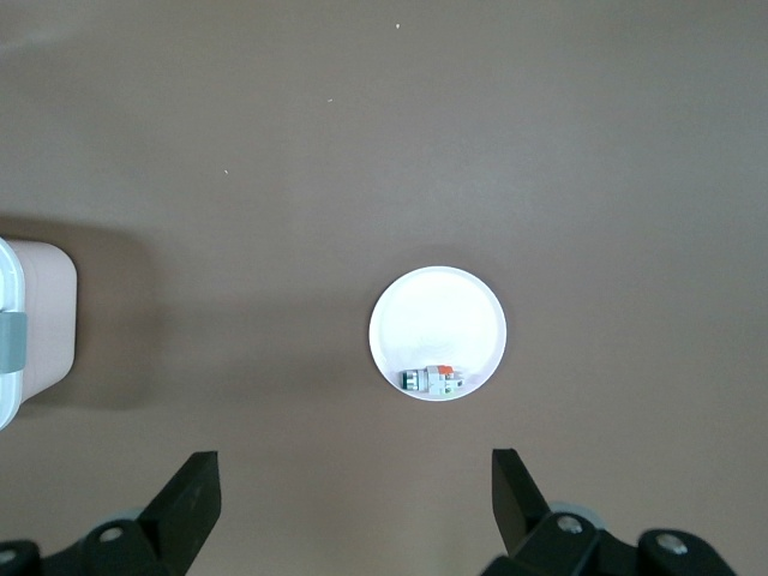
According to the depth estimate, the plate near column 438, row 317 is 640 mm from the camera.
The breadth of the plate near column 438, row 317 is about 185 mm.
